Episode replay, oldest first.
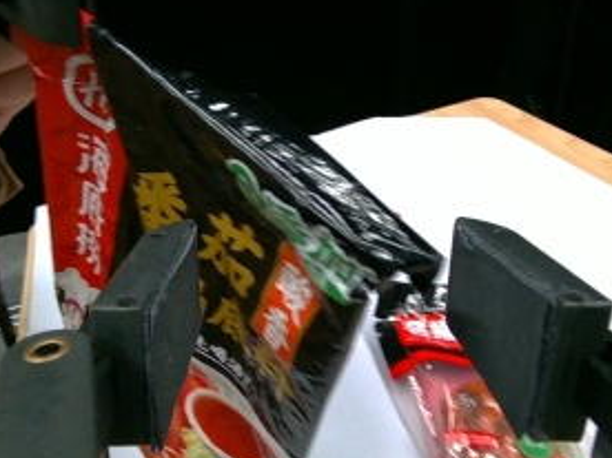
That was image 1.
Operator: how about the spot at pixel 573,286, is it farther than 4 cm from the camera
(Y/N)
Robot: Y
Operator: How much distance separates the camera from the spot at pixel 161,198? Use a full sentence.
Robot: The estimated depth of the spot at pixel 161,198 from the camera is 13.8 cm.
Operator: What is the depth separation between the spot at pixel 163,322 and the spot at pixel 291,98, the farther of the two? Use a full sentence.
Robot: Seen from the camera, the spot at pixel 291,98 lies further off than the spot at pixel 163,322 by about 122.0 cm.
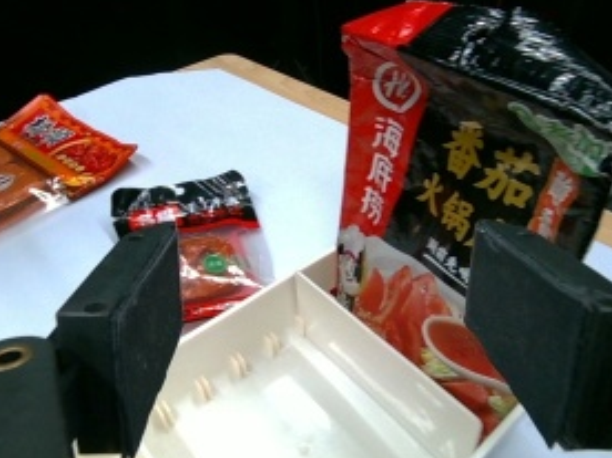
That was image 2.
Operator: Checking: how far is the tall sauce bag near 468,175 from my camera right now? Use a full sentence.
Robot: The tall sauce bag near 468,175 has a depth from the camera of 20.3 cm.
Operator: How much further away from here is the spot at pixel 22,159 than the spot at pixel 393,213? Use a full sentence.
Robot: Depth-wise, the spot at pixel 22,159 exceeds the spot at pixel 393,213 by 21.0 cm.
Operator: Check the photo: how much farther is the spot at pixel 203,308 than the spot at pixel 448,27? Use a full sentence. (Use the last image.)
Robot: The range offset of the spot at pixel 203,308 beyond the spot at pixel 448,27 is 13.3 cm.
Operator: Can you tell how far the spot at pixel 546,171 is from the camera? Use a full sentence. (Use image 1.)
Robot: Looking through the camera, the spot at pixel 546,171 is about 47.1 cm away.
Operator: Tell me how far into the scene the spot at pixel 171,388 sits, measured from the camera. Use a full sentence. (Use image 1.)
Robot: The z-distance from the camera to the spot at pixel 171,388 is 7.7 cm.
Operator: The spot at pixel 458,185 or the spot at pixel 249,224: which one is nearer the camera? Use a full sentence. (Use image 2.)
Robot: Between the spot at pixel 458,185 and the spot at pixel 249,224, the lens is nearest to the spot at pixel 458,185.
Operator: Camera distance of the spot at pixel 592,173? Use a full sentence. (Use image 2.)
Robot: Along the camera's viewing axis, the spot at pixel 592,173 is 13.8 cm out.
